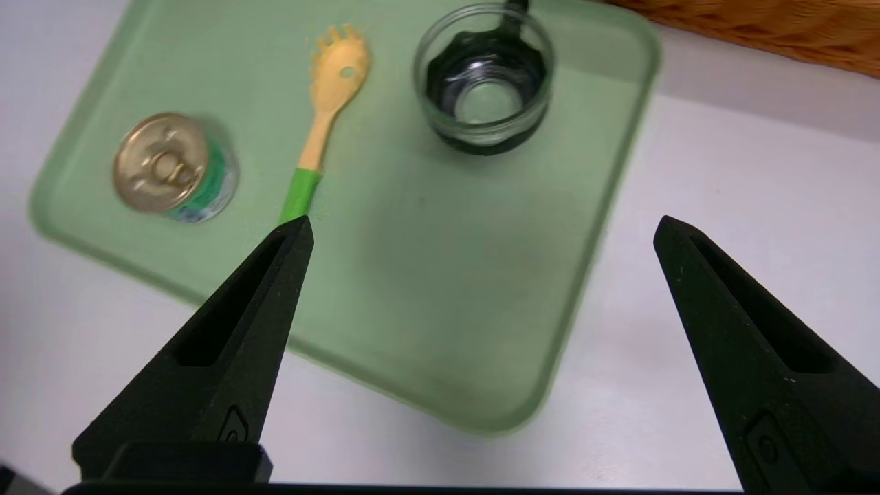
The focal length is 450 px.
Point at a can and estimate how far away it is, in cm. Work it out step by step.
Pixel: (175, 169)
Edge pixels: (164, 215), (189, 117)
Size in pixels = √((189 − 164)² + (215 − 117)²) = 101 px
True size ≈ 6.3 cm
Distance = focal length × true size ÷ size in pixels = 450 × 6.3 ÷ 101 = 28.1 cm
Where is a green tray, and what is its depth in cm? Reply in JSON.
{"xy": [456, 234], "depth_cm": 27.2}
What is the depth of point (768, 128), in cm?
25.8
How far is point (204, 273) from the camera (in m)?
0.294
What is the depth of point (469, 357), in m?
0.257
